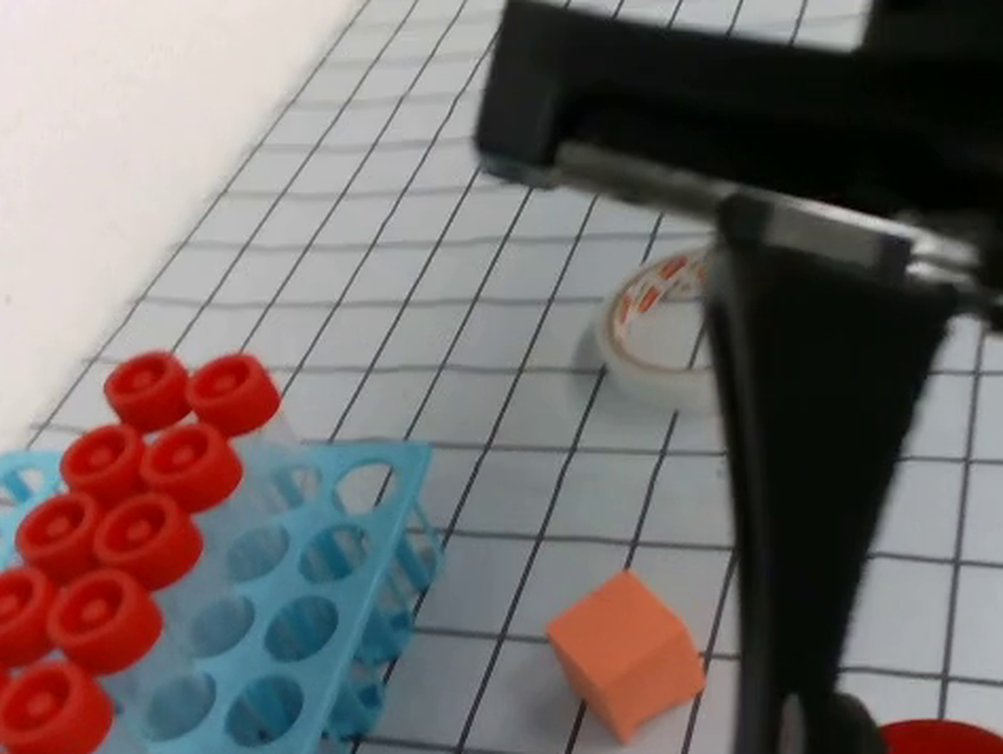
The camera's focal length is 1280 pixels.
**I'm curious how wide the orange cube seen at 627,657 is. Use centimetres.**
4.3 centimetres

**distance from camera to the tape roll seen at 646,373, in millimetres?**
538 millimetres

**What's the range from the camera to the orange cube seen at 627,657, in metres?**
0.410 metres

